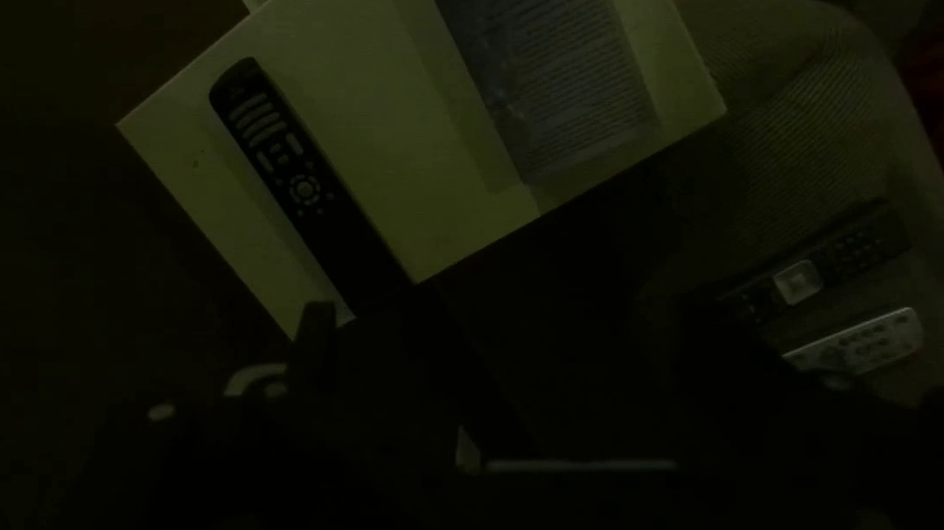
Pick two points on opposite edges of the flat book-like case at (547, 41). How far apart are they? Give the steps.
Actual span ~ 10.2 cm
Opposite edges: (471, 75), (616, 11)
Span in pixels = sqrt((616 - 471)**2 + (75 - 11)**2) = 158 px
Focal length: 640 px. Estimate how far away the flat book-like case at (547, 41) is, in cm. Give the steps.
Depth = focal length * actual span / span in pixels = 640 * 10.2 / 158 = 41.3 cm
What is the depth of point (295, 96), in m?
0.505
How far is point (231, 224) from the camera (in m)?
0.561
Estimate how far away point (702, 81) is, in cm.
45.8
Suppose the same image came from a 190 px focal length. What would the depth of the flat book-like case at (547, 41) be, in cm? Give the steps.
Depth = focal length * actual span / span in pixels = 190 * 10.2 / 158 = 12.3 cm
